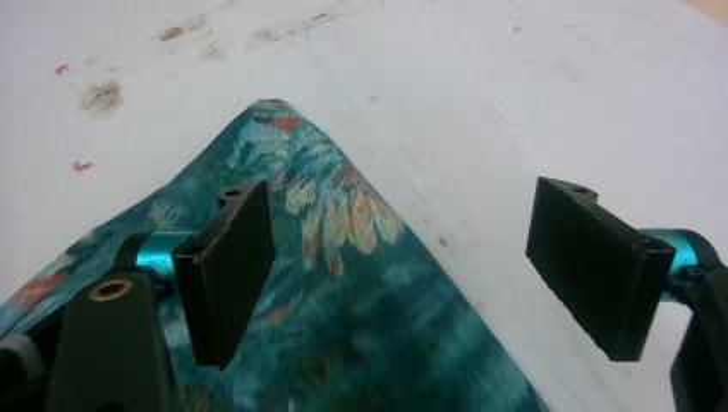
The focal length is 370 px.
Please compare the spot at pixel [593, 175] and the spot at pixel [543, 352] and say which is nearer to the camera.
the spot at pixel [543, 352]
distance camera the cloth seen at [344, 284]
6.2 inches
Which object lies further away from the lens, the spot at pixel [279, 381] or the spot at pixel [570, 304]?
the spot at pixel [279, 381]
